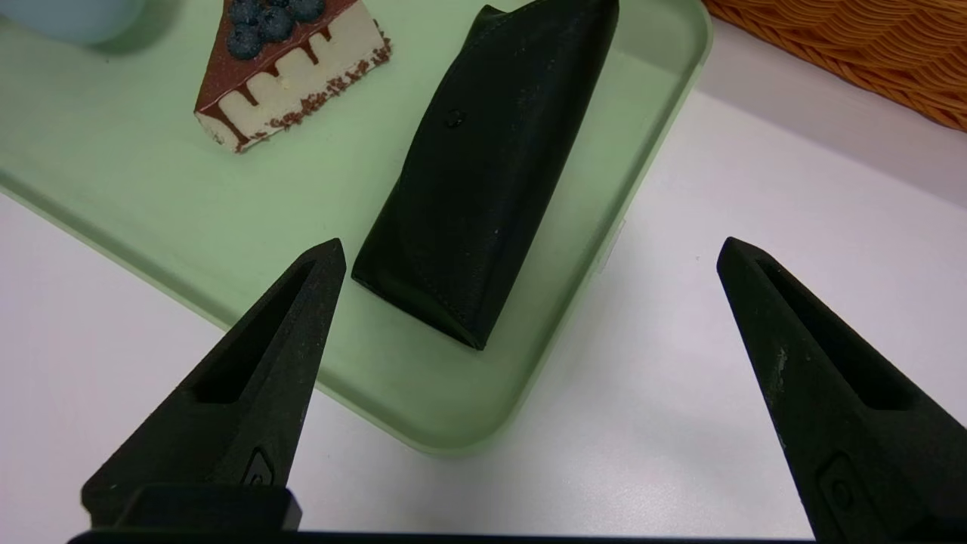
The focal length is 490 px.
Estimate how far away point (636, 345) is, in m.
0.226
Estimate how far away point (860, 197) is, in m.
0.241
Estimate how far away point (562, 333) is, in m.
0.229
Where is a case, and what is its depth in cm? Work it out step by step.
Position in the image: (483, 174)
Endpoints: (423, 116), (558, 180)
Apparent span = √((558 - 423)² + (180 - 116)²) = 149 px
Real span ≈ 6.8 cm
Distance from the camera = focal length · real span / apparent span = 490 · 6.8 / 149 = 22.4 cm
